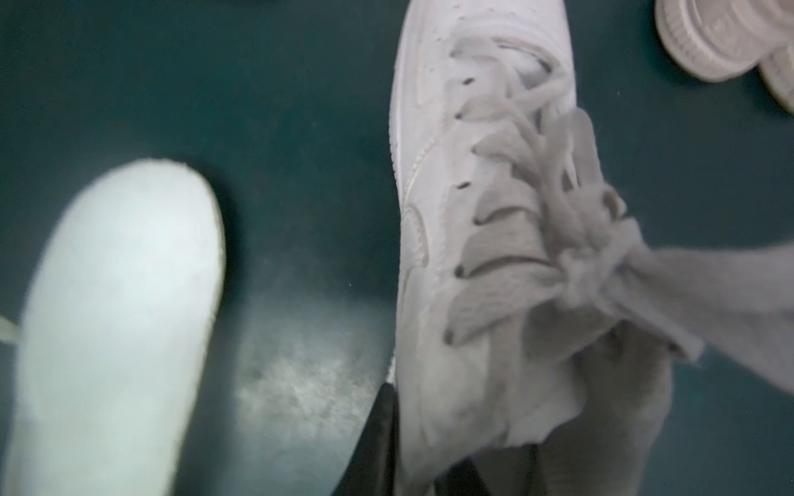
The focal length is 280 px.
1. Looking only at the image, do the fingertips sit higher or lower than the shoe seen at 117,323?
lower
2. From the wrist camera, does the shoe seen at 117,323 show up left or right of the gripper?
left
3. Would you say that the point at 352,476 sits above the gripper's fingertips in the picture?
no
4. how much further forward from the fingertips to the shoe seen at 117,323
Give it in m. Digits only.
0.048
